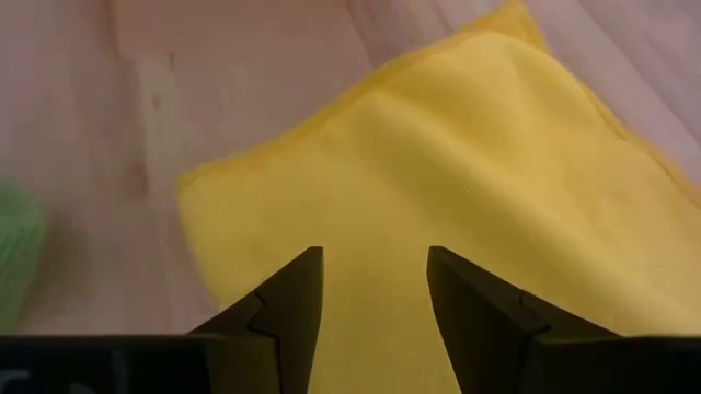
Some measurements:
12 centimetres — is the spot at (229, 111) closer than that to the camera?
Nope.
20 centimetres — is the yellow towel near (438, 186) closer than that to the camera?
Yep.
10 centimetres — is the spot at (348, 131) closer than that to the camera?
Nope.
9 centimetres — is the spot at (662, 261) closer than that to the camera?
Nope.
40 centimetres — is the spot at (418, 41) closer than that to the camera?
Yep.
